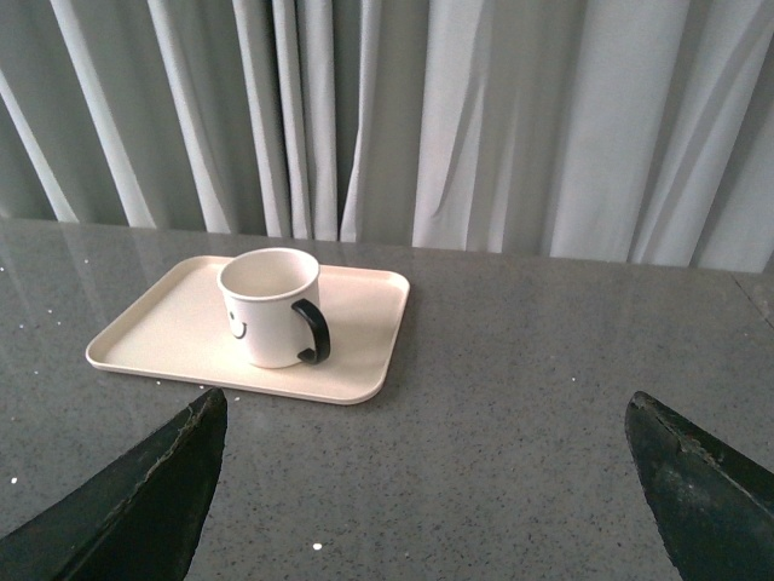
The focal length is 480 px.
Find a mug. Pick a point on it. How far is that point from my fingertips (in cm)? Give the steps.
Where the fingertips would meet: at (425, 404), depth: about 10.0 cm
Mug: at (264, 285), depth: about 49.2 cm
Forward = object depth - fingertip depth = 49.2 - 10.0 = 39.2 cm
Right of the fingertips: about -13.4 cm
Down from the fingertips: about -3.4 cm
Straight-line distance = sqrt(forward^2 + right^2 + down^2) = sqrt(39.2^2 + (-13.4)^2 + (-3.4)^2) = 41.6 cm
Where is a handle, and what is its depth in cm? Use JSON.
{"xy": [305, 308], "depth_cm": 42.5}
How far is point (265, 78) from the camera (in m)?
0.600
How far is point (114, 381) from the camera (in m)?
0.457
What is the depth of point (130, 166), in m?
0.703
